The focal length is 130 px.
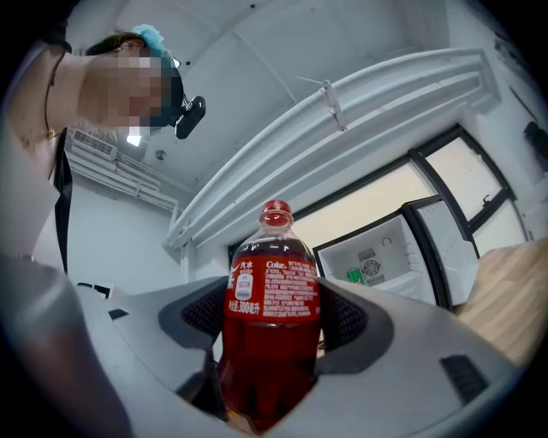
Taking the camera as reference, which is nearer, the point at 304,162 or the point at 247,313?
the point at 247,313

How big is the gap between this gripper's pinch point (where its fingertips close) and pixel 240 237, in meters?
1.748

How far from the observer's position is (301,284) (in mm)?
67

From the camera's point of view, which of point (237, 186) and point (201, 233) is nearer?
point (237, 186)

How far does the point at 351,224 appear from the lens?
1.115m

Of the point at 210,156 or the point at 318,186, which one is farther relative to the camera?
the point at 210,156

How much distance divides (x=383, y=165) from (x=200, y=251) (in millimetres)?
2776

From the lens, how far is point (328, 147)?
102.2 centimetres

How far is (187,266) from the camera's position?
1.825 meters

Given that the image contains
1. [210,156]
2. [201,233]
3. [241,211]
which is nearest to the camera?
[241,211]

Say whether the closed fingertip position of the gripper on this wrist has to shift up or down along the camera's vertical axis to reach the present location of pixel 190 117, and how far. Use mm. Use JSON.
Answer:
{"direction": "up", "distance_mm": 240}

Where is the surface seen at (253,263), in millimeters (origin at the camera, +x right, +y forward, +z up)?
(-12, 70, -27)

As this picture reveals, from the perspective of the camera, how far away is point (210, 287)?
6.5cm

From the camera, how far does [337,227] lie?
3.898ft

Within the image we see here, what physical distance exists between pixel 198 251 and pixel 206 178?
1391mm

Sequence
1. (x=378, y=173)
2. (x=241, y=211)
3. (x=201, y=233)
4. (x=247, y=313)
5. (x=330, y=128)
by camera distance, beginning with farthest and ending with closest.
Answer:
(x=201, y=233)
(x=241, y=211)
(x=378, y=173)
(x=330, y=128)
(x=247, y=313)

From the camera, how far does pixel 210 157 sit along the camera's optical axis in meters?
2.089

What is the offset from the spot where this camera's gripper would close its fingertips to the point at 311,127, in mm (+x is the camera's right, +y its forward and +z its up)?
(279, 727, 719)

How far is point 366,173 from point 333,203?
1.474 ft

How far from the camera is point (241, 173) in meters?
1.157

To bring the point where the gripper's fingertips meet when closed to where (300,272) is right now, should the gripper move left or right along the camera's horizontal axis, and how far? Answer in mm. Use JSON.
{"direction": "right", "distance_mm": 22}

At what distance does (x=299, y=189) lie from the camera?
1.172 meters

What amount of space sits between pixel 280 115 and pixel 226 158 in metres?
1.131

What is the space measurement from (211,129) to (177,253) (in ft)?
7.413

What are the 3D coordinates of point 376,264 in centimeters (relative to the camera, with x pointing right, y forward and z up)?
(50.7, 52.5, -24.4)

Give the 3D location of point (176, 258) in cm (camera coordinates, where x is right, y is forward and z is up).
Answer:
(-181.1, 198.6, -79.2)

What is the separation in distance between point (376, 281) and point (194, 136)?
2.685 m
